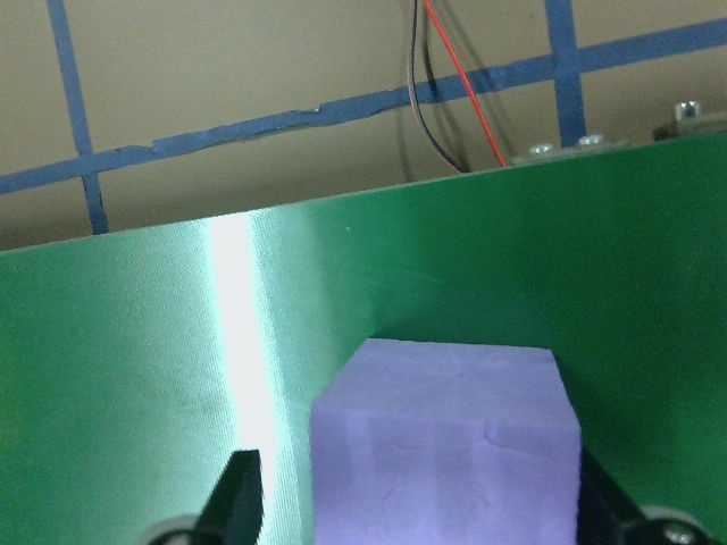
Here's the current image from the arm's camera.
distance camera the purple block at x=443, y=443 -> 122 millimeters.
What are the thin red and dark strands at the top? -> Electrical wires
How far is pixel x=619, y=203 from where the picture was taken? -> 150 millimeters.
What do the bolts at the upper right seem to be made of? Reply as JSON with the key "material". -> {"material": "metal"}
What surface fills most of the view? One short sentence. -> It is a smooth, shiny green surface.
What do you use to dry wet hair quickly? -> A hair dryer
